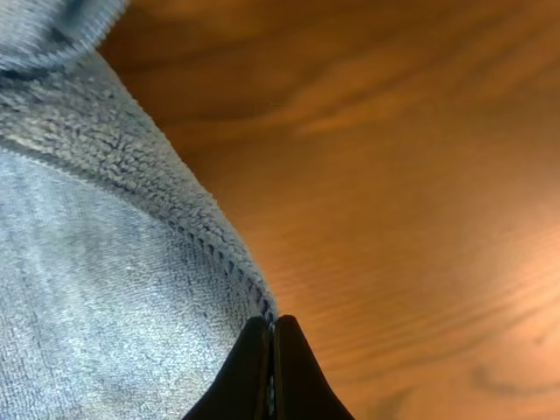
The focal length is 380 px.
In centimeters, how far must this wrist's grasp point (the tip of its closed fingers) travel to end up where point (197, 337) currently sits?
12.5

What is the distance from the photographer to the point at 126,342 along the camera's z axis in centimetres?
20.6

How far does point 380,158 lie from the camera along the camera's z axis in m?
0.229

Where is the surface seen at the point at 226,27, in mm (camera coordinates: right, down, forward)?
(-28, -97, 199)

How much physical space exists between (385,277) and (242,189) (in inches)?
4.22

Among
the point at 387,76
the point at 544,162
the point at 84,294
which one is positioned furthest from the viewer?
the point at 544,162

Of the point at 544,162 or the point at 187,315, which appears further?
the point at 544,162

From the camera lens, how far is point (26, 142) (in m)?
0.181

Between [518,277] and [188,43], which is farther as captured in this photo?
[518,277]

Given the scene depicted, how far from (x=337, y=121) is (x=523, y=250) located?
160mm

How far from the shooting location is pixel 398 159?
0.231m

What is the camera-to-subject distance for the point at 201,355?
21.0cm

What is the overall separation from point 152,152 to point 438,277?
0.634 ft

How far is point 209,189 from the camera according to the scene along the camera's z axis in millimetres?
210

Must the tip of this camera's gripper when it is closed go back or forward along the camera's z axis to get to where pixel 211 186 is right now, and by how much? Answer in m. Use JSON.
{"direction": "forward", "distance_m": 0.115}

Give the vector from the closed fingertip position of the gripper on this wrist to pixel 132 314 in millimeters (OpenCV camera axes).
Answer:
(-77, 22, 107)

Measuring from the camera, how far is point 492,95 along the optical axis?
0.782ft

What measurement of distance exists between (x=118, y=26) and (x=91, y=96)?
3.9 centimetres

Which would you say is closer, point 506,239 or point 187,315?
point 187,315

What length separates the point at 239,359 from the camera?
0.227ft

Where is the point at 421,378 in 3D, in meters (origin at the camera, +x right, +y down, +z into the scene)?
(0.097, 0.115, 0.260)

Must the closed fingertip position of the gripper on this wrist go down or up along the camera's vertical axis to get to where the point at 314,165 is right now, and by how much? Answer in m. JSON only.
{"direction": "up", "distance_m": 0.060}

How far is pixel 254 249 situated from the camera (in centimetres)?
22.1

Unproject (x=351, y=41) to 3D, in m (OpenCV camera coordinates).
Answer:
(0.040, -0.095, 0.214)

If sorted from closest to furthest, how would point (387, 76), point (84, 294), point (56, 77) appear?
1. point (56, 77)
2. point (84, 294)
3. point (387, 76)

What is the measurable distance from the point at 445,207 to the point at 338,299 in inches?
3.53
